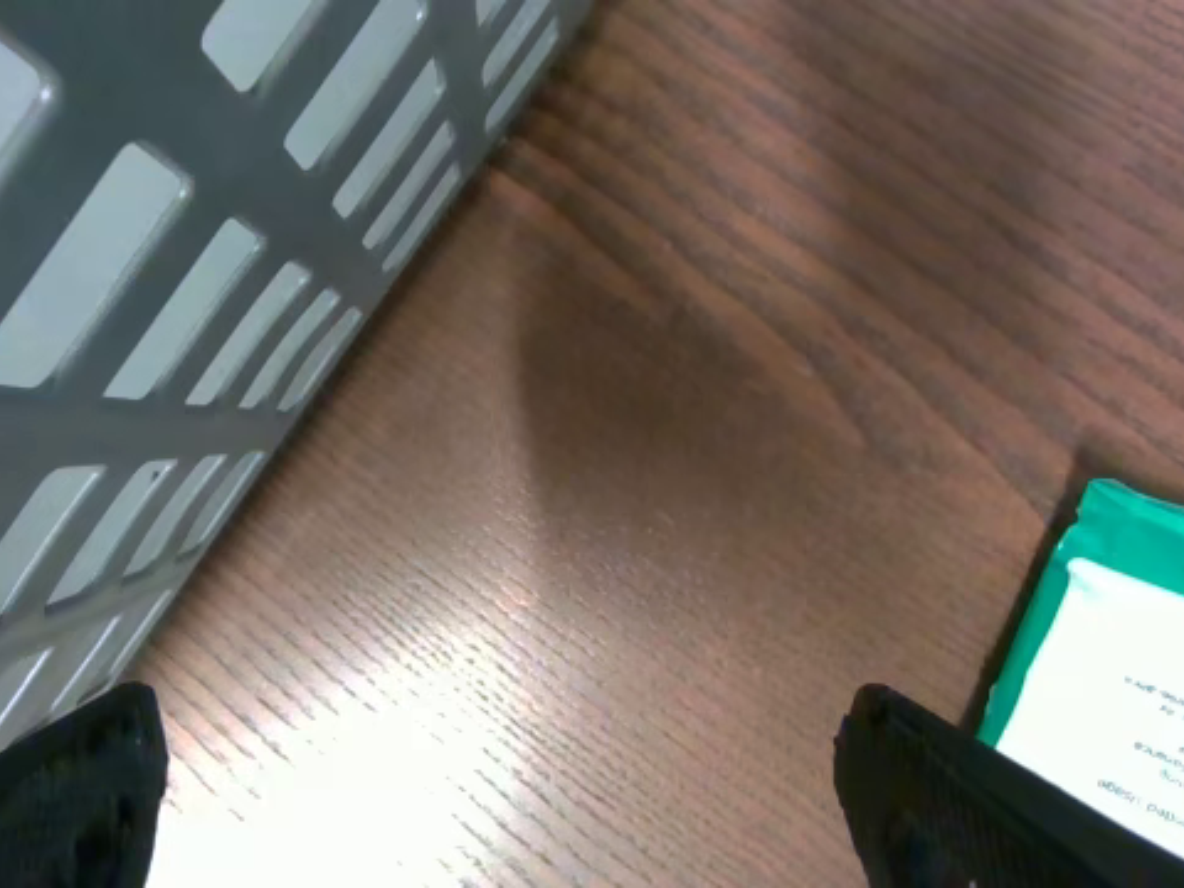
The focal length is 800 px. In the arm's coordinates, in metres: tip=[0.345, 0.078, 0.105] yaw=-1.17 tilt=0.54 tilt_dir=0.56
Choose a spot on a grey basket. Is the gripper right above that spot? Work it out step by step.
Grey basket: pixel (11, 494)
Where the gripper would land: (533, 610)
Gap right in the image ≈ -0.069 m
Gap up in the image ≈ 0.027 m
Image right, in the arm's axes = (cos(yaw), sin(yaw)) = (cos(-1.17), sin(-1.17)) = (0.390, -0.921)
Image up, in the arm's axes = (-sin(yaw), cos(yaw)) = (0.921, 0.390)
Move = gap right * image right + gap up * image up = -0.069 * (0.390, -0.921) + 0.027 * (0.921, 0.390) = (-0.002, 0.074) m
Goal = tip + move = (0.345, 0.078) + (-0.002, 0.074) = (0.343, 0.152) m
Length of the move = sqrt((-0.002)^2 + 0.074^2) = 0.074 m
Lined up (within 0.02 m)? 0.074 >= 0.02, so no
